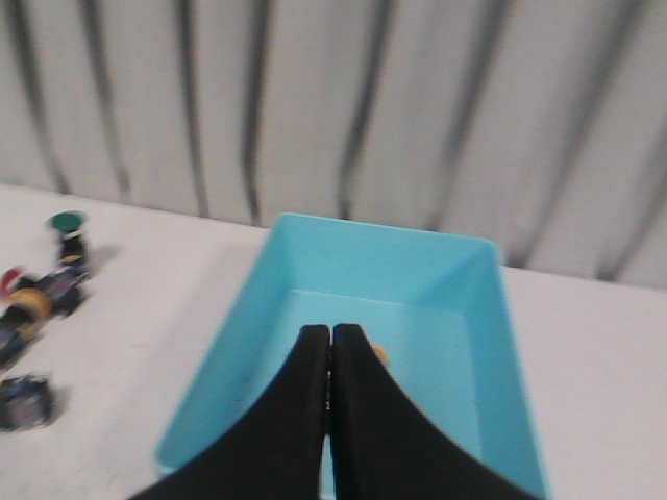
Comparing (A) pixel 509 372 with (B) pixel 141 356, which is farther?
(B) pixel 141 356

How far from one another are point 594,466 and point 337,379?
0.444 metres

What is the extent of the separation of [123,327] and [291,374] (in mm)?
497

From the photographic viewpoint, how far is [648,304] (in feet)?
2.062

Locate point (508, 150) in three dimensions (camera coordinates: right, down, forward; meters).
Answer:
(0.195, -0.096, 0.567)

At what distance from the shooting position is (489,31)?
1.758 feet

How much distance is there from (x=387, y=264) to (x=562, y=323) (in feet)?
0.697

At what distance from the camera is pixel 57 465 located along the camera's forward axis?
40.4 centimetres

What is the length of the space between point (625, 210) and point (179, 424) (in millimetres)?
540

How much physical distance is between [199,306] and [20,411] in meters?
0.199

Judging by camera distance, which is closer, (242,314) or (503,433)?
(503,433)

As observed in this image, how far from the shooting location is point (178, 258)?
25.12 inches

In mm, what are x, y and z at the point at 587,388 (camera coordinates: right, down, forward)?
(254, 148, 512)

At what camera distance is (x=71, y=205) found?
2.346ft

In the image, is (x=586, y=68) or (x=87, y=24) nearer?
(x=586, y=68)

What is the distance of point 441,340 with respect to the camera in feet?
1.800

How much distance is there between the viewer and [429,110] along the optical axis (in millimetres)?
578

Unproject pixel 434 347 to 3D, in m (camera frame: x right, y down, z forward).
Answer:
(0.109, 0.115, 0.540)

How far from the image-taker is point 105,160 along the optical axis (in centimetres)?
69.5

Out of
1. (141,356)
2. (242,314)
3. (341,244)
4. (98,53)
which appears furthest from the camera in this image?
(98,53)

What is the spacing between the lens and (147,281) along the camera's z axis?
1.968 feet

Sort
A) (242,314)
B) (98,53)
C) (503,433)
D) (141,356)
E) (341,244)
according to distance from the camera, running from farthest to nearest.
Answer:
(98,53) → (341,244) → (141,356) → (242,314) → (503,433)

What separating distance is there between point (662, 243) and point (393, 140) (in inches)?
13.49
